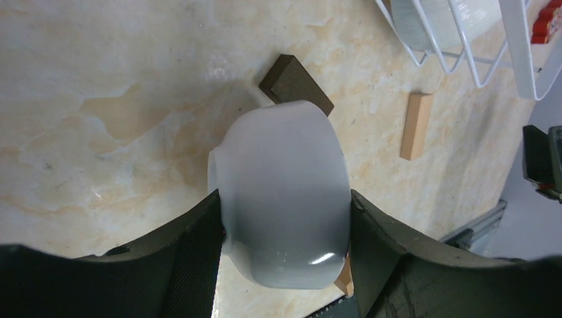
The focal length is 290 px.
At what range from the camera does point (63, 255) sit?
0.537ft

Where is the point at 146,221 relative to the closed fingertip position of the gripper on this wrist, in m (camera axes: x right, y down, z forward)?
(-0.089, 0.021, 0.034)

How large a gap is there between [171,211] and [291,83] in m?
0.12

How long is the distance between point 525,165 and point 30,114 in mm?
571

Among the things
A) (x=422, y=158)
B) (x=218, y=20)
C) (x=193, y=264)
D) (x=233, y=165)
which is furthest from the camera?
(x=422, y=158)

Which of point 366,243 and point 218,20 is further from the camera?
point 218,20

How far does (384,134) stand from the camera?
0.31 m

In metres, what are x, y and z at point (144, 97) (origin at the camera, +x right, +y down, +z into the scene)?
(-0.079, -0.035, 0.159)

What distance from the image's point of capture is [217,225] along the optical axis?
0.12m

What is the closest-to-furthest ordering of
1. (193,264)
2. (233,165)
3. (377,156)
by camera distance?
(193,264)
(233,165)
(377,156)

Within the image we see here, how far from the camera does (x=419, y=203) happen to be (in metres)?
0.42

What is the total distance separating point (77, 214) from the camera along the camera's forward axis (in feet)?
0.52

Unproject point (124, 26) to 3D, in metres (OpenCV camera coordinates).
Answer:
(-0.081, -0.067, 0.143)

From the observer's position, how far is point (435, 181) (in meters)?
0.43

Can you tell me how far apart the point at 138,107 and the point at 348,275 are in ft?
0.93

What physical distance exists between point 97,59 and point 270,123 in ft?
0.30

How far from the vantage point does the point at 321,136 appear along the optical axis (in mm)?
131

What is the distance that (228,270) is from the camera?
0.24 metres

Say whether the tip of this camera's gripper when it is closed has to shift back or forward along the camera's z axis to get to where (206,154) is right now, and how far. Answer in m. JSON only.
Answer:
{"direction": "forward", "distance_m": 0.044}

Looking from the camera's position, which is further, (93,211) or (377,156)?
(377,156)

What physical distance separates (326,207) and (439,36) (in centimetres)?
17.3

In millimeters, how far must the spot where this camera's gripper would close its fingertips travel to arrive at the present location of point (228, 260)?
117

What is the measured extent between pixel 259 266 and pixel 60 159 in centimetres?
11.6

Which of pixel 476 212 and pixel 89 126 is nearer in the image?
pixel 89 126

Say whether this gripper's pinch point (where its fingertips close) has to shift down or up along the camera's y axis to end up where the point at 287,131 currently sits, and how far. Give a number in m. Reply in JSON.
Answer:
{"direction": "up", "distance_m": 0.032}

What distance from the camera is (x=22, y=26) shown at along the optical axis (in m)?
0.12

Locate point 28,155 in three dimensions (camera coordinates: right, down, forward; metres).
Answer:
(-0.124, -0.002, 0.137)
